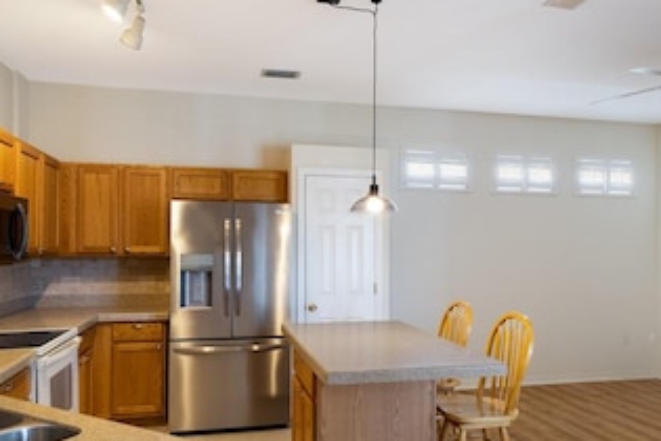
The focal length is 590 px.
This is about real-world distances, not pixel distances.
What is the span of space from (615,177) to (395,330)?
3.82 meters

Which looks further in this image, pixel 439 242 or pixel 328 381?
pixel 439 242

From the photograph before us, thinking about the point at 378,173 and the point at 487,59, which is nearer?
the point at 487,59

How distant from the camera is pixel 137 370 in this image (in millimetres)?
4461

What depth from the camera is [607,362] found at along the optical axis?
5.97m

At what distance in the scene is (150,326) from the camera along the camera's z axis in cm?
451

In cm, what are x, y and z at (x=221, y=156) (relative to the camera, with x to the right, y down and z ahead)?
(-94, -55, 527)

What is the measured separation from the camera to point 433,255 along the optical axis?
5.65 metres

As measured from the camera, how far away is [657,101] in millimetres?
5206

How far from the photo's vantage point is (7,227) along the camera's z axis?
3.43 meters

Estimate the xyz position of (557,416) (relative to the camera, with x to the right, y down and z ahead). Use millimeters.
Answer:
(1876, 1620, 4673)

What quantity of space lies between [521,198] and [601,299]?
1.39 m

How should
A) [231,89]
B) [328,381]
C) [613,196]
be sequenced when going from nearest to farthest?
[328,381]
[231,89]
[613,196]

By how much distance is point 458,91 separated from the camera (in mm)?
5038

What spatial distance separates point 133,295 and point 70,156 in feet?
4.12

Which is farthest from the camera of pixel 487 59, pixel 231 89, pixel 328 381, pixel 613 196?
pixel 613 196

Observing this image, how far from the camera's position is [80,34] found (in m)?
3.90

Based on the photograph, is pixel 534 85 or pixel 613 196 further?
pixel 613 196

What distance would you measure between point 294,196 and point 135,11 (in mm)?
2073

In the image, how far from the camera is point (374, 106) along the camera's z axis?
551 cm

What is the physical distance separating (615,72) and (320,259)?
2723 mm

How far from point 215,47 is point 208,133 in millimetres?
1284

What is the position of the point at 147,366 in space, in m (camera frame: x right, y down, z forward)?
(-1.36, 1.11, 4.48)
